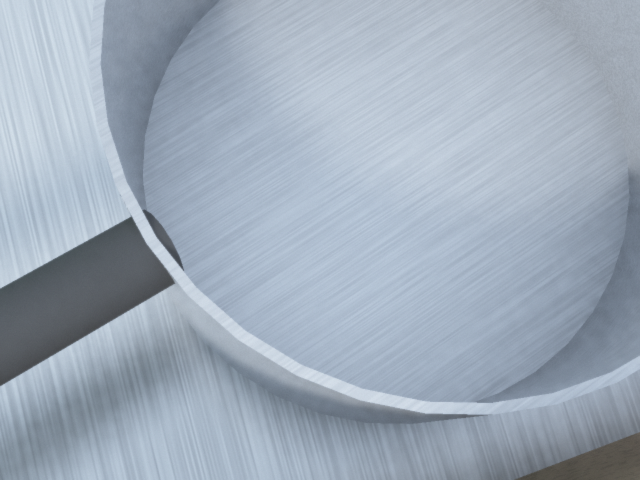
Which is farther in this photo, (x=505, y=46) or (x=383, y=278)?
(x=505, y=46)

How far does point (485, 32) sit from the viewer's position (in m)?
0.413

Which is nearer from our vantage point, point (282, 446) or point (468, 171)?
point (282, 446)

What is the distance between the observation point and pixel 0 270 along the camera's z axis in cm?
37.9

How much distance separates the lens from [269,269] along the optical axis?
0.384 metres

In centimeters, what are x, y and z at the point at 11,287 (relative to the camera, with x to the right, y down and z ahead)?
(-7.8, 1.2, 26.1)

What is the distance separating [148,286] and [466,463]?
0.530 ft

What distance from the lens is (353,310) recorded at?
0.384 m

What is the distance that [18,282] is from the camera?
263mm

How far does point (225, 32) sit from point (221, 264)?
0.092m

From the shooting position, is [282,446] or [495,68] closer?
[282,446]

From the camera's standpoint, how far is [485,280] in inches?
15.38

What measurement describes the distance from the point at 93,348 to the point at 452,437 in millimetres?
135

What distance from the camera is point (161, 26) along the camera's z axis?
365mm

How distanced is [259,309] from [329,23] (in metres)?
0.117

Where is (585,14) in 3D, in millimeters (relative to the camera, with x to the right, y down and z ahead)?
(102, -87, 400)

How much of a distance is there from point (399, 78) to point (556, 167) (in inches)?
2.76

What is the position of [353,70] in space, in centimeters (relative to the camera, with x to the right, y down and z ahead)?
(1.3, -6.6, 40.4)

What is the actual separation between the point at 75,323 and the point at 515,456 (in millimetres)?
188

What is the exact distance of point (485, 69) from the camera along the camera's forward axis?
0.410 m

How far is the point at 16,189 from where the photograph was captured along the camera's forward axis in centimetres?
38.6
